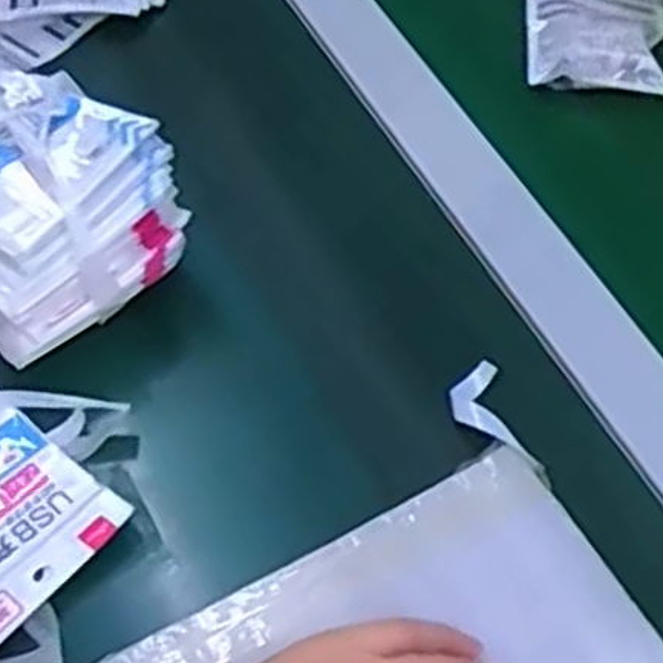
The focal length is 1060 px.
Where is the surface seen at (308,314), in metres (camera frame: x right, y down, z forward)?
(-0.015, -0.011, 0.728)

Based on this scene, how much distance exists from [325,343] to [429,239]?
10.2 cm

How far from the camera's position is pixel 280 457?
2.475ft

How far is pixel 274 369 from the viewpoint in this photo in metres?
0.74

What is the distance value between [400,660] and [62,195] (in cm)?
27.6

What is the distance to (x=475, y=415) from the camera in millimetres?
523

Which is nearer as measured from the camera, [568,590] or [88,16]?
[568,590]

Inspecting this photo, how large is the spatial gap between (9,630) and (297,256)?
13.06 inches

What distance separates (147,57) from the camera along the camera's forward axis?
28.24 inches

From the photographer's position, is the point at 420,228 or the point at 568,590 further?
the point at 420,228

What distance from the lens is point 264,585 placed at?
18.62 inches

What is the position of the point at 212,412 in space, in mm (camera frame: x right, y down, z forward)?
(-82, 57, 732)

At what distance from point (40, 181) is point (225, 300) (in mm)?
206

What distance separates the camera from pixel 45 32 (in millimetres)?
695

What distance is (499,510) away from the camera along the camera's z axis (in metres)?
0.50

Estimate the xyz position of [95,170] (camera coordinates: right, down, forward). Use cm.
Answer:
(-11.5, -7.8, 52.9)

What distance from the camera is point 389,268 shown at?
72.1cm

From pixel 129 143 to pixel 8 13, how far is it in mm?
229

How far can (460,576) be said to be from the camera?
0.49 m

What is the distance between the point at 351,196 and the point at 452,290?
9.8 cm
